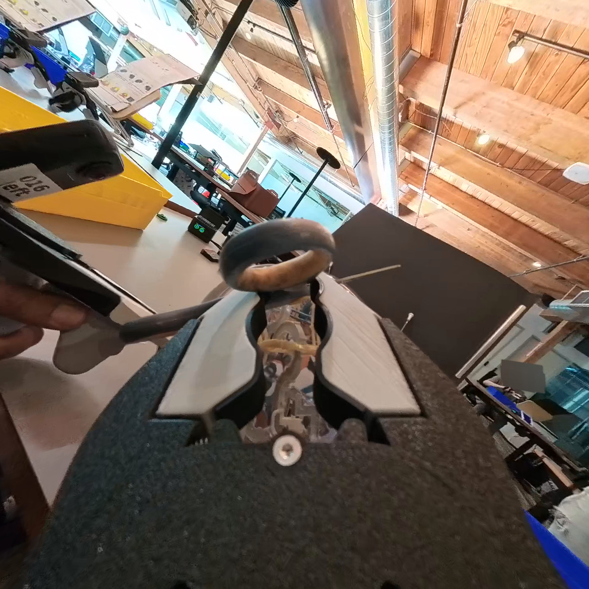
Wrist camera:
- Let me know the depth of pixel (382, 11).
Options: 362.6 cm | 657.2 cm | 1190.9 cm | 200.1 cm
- 200.1 cm
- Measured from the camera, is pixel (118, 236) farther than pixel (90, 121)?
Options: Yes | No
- Yes
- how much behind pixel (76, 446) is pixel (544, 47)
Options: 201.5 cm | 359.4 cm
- 201.5 cm
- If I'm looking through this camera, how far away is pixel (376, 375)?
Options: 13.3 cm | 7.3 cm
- 7.3 cm
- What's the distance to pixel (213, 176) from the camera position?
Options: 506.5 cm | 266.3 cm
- 266.3 cm
